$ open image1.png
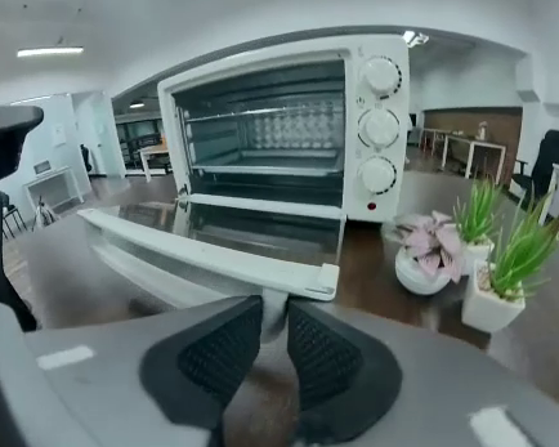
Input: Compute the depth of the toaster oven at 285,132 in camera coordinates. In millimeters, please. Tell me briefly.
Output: Estimated at 475 mm.
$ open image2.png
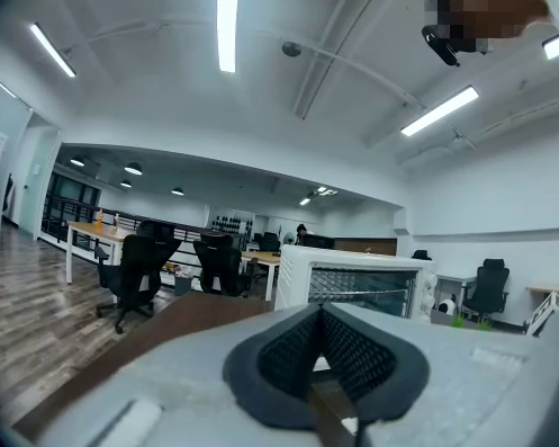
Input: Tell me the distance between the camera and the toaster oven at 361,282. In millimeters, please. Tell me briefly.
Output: 554 mm from the camera.
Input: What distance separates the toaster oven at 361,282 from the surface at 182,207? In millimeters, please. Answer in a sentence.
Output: The distance is about 4548 mm.
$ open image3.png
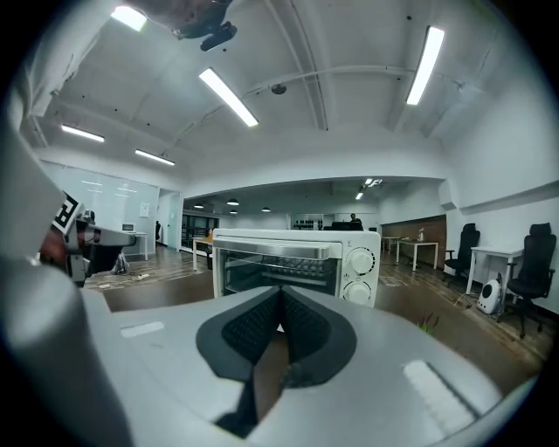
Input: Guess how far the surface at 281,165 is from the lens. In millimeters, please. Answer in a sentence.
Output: The camera is 2815 mm from the surface at 281,165.
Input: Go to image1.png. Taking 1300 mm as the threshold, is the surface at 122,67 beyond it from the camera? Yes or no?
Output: yes
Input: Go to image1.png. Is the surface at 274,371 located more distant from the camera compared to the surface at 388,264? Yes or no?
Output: no
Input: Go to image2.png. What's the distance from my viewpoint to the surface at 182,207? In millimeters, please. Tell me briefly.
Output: 4131 mm.
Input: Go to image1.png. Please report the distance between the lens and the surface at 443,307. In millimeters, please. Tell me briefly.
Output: Roughly 153 mm from the viewpoint.
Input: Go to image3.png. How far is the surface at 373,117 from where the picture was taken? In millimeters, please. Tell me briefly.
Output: Maybe 1859 mm.
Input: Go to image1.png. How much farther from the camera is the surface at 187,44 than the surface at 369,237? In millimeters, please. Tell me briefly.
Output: Just about 1802 mm.
